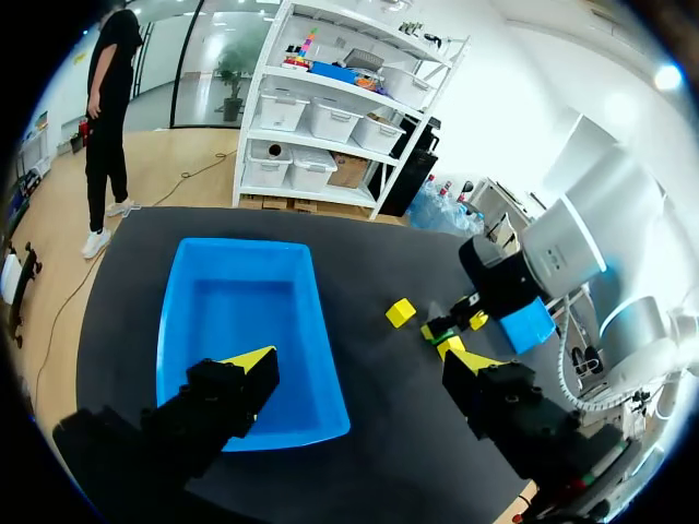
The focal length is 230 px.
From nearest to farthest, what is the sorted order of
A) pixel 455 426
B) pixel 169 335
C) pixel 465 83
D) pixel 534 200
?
pixel 169 335 < pixel 455 426 < pixel 465 83 < pixel 534 200

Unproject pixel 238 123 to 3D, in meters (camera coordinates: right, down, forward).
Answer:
(-1.395, -1.642, 1.990)

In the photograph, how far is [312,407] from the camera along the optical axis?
223 mm

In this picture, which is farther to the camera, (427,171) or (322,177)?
(427,171)

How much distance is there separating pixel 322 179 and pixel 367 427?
4.982ft

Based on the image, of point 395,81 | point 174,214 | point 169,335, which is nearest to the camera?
point 169,335

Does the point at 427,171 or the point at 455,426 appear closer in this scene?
the point at 455,426

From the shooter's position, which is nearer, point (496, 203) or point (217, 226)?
point (217, 226)

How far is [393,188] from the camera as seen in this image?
1.851m

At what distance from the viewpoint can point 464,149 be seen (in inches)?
80.42

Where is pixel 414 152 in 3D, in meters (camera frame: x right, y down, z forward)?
(0.425, -0.900, 1.612)

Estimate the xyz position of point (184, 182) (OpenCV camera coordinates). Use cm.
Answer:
(-133.1, -63.6, 127.4)

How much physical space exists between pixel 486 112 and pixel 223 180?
8.429ft

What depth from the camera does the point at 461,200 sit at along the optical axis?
198.4 cm

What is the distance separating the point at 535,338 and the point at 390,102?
1.428 m

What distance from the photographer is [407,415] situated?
0.849ft

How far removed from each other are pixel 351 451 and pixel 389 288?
0.896ft

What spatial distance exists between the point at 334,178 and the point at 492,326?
156.3 centimetres

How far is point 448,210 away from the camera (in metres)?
1.776

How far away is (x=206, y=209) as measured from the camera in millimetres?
348

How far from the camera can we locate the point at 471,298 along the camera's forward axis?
0.271 metres

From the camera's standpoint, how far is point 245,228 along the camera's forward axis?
14.09 inches

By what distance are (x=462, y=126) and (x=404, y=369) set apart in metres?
2.397
